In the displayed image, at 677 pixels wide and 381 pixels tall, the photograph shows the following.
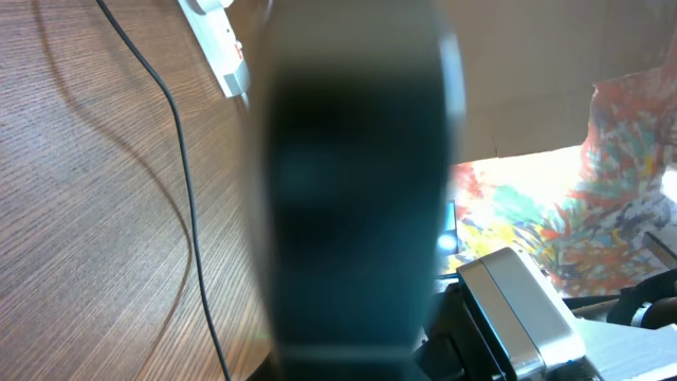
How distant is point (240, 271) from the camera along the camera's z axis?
418 millimetres

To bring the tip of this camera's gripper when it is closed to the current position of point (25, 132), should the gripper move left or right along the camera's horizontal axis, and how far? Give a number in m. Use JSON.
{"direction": "left", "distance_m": 0.185}

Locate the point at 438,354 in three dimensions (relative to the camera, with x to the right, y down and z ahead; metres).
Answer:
(0.047, 0.077, 0.163)

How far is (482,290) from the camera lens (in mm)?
124

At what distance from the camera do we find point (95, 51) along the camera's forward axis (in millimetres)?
255

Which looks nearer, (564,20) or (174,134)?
(174,134)

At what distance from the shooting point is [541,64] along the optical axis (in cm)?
78.1

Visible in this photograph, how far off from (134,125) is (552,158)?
2708mm

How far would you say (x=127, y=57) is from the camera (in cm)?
28.6

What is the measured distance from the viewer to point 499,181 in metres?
2.457

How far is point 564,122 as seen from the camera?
85.8 centimetres

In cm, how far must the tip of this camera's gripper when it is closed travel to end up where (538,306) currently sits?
7.2

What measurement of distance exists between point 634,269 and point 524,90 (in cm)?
285.7

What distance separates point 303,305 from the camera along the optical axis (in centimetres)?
6.5

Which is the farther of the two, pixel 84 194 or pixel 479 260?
pixel 84 194

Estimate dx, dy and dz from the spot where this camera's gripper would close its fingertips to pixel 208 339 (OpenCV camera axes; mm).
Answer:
(-129, 113, 245)

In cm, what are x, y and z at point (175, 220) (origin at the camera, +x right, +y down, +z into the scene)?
(-15.2, 2.7, 31.6)

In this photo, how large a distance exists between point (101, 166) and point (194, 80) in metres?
0.164

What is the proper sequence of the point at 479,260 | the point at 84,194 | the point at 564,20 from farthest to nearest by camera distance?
1. the point at 564,20
2. the point at 84,194
3. the point at 479,260

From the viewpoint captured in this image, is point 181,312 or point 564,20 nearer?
point 181,312

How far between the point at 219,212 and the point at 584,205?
2.920m

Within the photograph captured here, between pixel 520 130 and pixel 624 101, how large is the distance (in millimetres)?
1979

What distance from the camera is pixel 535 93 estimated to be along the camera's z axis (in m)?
0.823

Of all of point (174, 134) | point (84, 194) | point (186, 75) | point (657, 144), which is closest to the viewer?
point (84, 194)

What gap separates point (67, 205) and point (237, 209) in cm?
21.5

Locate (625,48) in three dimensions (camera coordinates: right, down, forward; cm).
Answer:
(63.2, -31.6, 74.9)

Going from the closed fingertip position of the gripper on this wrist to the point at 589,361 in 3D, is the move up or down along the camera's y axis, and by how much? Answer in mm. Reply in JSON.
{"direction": "down", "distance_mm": 18}
